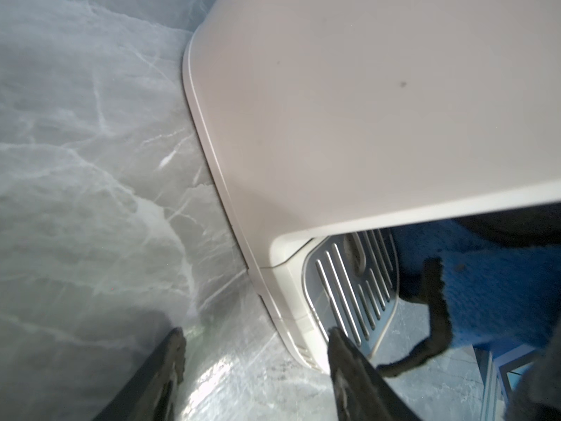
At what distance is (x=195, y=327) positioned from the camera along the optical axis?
10.1cm

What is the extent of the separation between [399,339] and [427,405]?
0.262 feet

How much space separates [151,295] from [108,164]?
0.05m

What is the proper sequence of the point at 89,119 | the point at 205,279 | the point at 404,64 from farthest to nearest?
the point at 205,279 → the point at 89,119 → the point at 404,64

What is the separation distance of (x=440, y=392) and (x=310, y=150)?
32.2cm

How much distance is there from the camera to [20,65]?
0.237 ft

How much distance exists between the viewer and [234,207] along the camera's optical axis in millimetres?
115

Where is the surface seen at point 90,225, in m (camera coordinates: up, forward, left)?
(-0.005, 0.080, 0.070)

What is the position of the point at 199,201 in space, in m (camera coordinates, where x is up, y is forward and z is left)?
(0.004, 0.111, 0.040)

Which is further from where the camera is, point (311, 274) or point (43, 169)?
point (311, 274)

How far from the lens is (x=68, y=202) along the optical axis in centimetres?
7.6

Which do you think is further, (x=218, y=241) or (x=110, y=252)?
(x=218, y=241)

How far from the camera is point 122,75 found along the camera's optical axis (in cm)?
9.5

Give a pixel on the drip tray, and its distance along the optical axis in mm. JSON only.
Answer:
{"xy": [347, 288], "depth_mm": 138}

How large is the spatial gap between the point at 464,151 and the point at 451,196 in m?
0.01

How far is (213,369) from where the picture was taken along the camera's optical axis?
4.09 inches

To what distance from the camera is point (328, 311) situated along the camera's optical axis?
0.404 feet

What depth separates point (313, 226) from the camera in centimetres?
9.3
